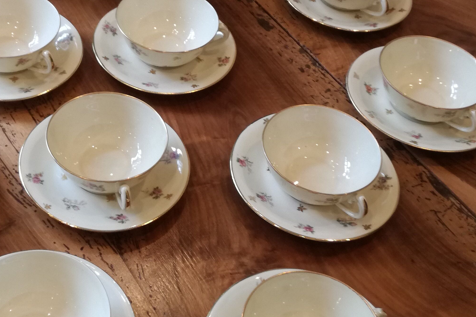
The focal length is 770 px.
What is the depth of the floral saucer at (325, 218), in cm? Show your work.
Edges: (230, 159), (394, 211)
Actual span ≈ 15.3 cm
Span in the image = √((394 - 230)² + (211 - 159)²) = 172 px
Distance from the camera = focal length · actual span / span in the image = 770 · 15.3 / 172 = 68.5 cm
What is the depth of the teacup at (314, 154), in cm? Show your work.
Edges: (262, 133), (380, 171)
Actual span ≈ 10.5 cm
Span in the image = √((380 - 262)² + (171 - 133)²) = 124 px
Distance from the camera = focal length · actual span / span in the image = 770 · 10.5 / 124 = 65.2 cm
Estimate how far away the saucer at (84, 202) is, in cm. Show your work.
Edges: (18, 170), (188, 181)
Actual span ≈ 14.6 cm
Span in the image = √((188 - 18)² + (181 - 170)²) = 170 px
Distance from the camera = focal length · actual span / span in the image = 770 · 14.6 / 170 = 66.1 cm
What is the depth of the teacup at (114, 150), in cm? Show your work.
Edges: (59, 108), (151, 170)
Actual span ≈ 9.3 cm
Span in the image = √((151 - 59)² + (170 - 108)²) = 111 px
Distance from the camera = focal length · actual span / span in the image = 770 · 9.3 / 111 = 64.5 cm
